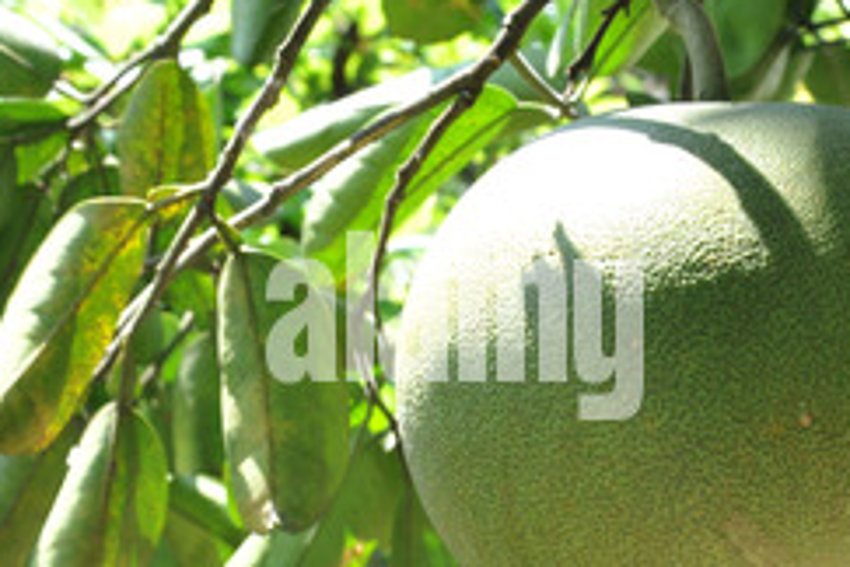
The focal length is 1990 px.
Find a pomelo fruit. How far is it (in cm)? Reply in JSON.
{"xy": [722, 369], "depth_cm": 50.9}
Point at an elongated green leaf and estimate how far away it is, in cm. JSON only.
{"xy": [281, 393], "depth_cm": 60.9}
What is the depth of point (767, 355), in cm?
50.9
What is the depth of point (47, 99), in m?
0.77
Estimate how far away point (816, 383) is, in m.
0.51
